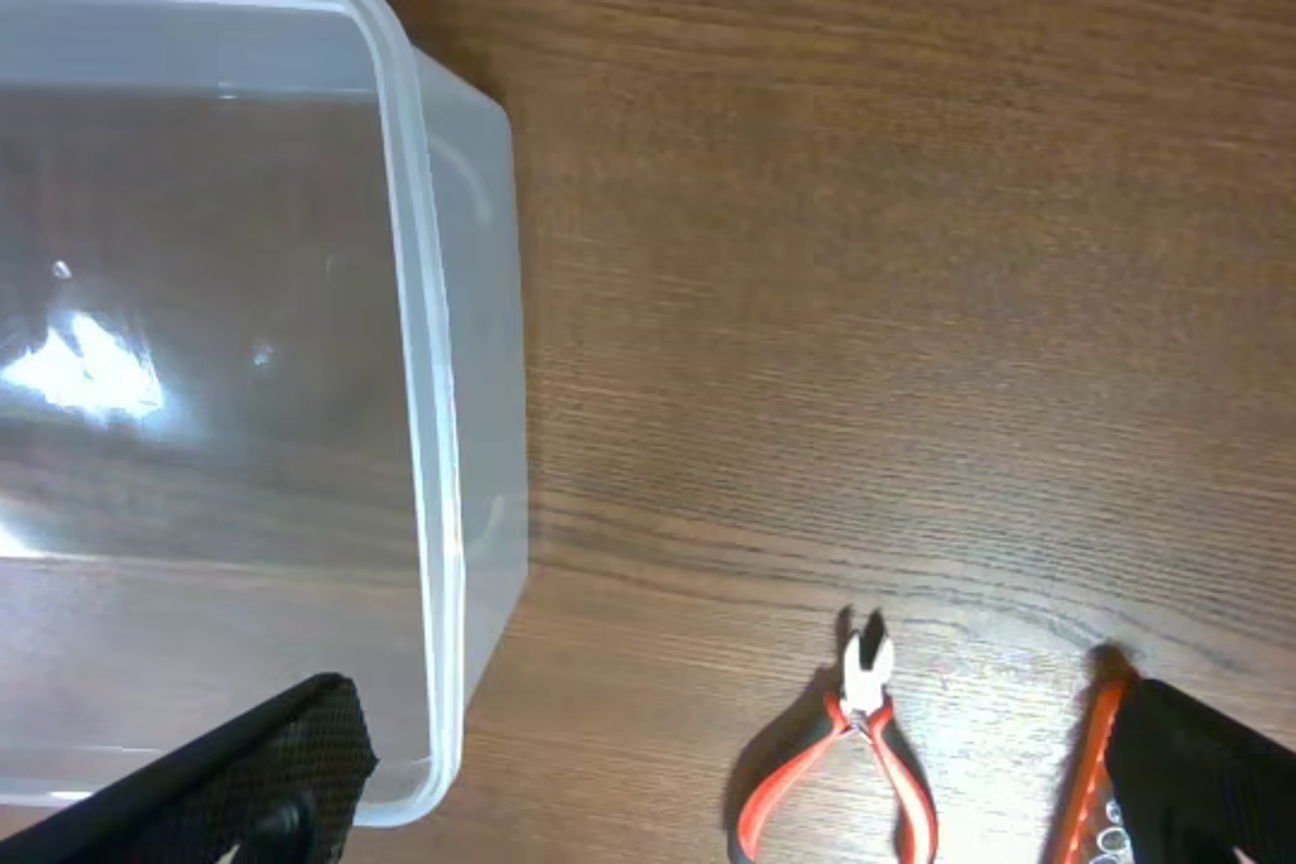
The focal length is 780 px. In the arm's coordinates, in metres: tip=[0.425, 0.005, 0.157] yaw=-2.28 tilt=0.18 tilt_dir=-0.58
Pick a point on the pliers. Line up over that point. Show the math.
Pliers: pixel (858, 706)
Where the gripper would land: (744, 409)
Offset right in the image ≈ 0.042 m
Offset up in the image ≈ -0.105 m
Image right, in the arm's axes = (cos(yaw), sin(yaw)) = (cos(-2.28), sin(-2.28)) = (-0.651, -0.759)
Image up, in the arm's axes = (-sin(yaw), cos(yaw)) = (0.759, -0.651)
Move = offset right × image right + offset up × image up = 0.042 × (-0.651, -0.759) + (-0.105) × (0.759, -0.651) = (-0.107, 0.036) m
Goal = tip + move = (0.425, 0.005) + (-0.107, 0.036) = (0.318, 0.041) m
Length of the move = √((-0.107)² + 0.036²) = 0.113 m
Lined up to begin with (within 0.02 m)? 0.113 ≥ 0.02, so no
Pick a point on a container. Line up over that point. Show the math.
Container: pixel (248, 526)
Where the gripper would land: (744, 409)
Offset right in the image ≈ -0.176 m
Offset up in the image ≈ -0.045 m
Image right, in the arm's axes = (cos(yaw), sin(yaw)) = (cos(-2.28), sin(-2.28)) = (-0.651, -0.759)
Image up, in the arm's axes = (-sin(yaw), cos(yaw)) = (0.759, -0.651)
Move = offset right × image right + offset up × image up = -0.176 × (-0.651, -0.759) + (-0.045) × (0.759, -0.651) = (0.080, 0.163) m
Goal = tip + move = (0.425, 0.005) + (0.080, 0.163) = (0.505, 0.168) m
Length of the move = √(0.080² + 0.163²) = 0.182 m
Lined up to begin with (within 0.02 m)? 0.182 ≥ 0.02, so no
